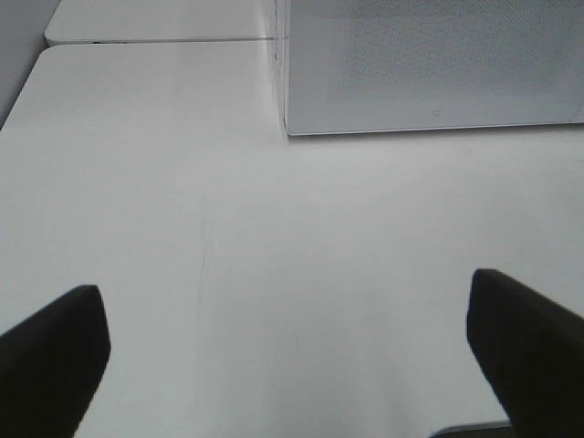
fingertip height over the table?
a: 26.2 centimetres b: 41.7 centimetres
a

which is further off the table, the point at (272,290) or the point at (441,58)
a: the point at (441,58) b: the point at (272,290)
a

